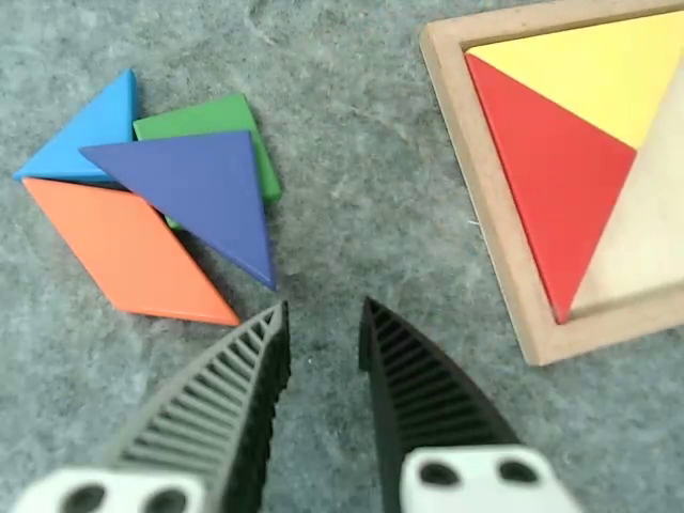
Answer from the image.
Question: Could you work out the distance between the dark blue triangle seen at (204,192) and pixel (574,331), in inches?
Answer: approx. 4.5 inches

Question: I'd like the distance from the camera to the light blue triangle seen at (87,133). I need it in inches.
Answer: approx. 5.4 inches

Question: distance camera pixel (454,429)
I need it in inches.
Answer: approx. 3.4 inches

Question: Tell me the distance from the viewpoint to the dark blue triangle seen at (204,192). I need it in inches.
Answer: approx. 5.2 inches

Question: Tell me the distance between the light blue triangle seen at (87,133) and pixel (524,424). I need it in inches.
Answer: approx. 5.9 inches

